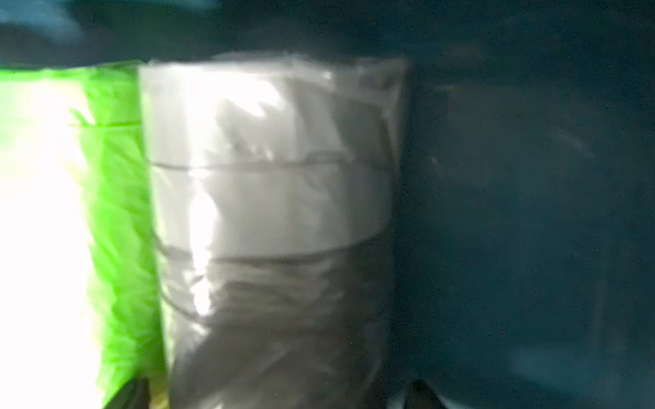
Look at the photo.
From where this photo was taken, how far away is the spot at 556,46 (inches)? A rough figure will do. Number only.
Answer:
3
Say how far the spot at 536,342 is from the spot at 556,46. [inches] A rough figure will do. Number only.
Answer:
2
Tell me if the spot at 96,114 is nearer to the camera than 2 in. True or false?
Answer:
false
